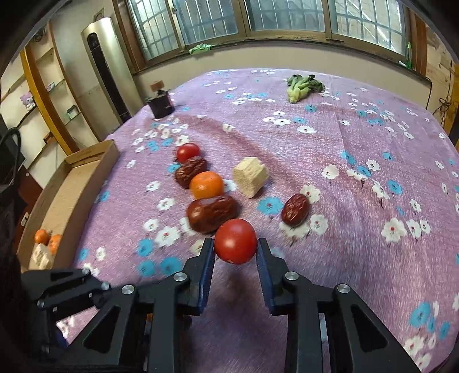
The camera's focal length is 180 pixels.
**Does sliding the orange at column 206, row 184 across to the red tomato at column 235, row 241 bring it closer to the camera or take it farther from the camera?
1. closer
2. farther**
1

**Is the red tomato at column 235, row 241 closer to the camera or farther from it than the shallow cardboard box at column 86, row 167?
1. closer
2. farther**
1

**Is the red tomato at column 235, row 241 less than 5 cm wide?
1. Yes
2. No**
1

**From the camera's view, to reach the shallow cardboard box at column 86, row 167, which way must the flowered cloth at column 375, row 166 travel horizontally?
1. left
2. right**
1

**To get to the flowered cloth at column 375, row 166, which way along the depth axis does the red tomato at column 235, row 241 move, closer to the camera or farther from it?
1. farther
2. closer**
1

